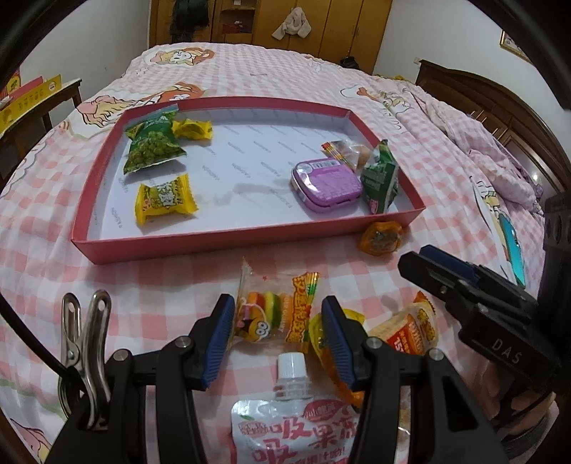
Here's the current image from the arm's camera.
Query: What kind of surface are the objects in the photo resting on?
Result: They are on a bed covered with a pink and white checked, patterned sheet.
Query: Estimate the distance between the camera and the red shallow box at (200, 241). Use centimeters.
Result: 11.8
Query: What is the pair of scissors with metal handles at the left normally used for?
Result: Cutting things
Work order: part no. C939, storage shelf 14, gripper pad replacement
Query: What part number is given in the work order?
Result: C939
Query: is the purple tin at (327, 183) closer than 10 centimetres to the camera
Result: Nope
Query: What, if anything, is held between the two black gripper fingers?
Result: A small clear and orange packet
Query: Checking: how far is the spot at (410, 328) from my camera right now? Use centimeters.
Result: 11.3
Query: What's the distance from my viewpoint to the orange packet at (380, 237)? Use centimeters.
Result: 15.3
